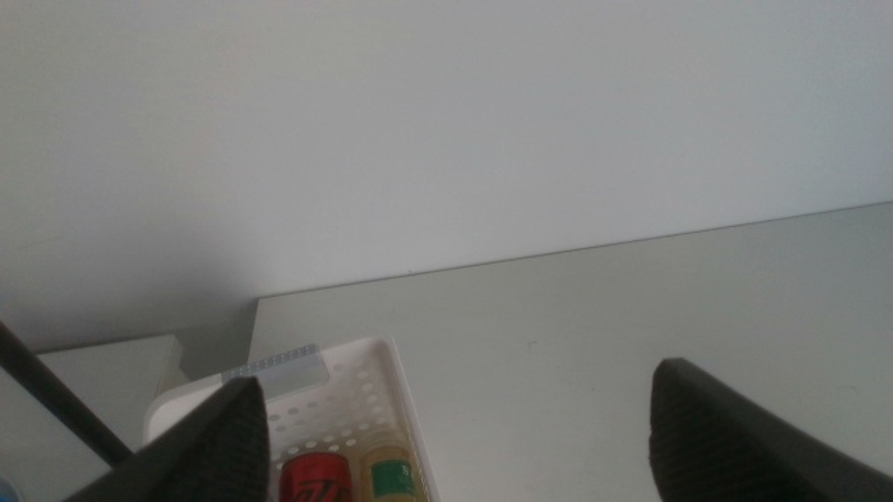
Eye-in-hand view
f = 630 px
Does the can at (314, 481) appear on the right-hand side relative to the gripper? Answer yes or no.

No.

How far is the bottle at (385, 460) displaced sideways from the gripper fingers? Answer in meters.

Approximately 0.049 m to the left.

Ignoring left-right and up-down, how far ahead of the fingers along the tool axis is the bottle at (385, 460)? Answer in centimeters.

About 29.3 cm.

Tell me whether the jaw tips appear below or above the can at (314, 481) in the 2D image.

In the 2D image, the jaw tips are above the can at (314, 481).

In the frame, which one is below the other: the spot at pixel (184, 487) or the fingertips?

In the frame, the spot at pixel (184, 487) is below the fingertips.

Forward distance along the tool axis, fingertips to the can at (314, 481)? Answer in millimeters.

281 mm along the approach axis.

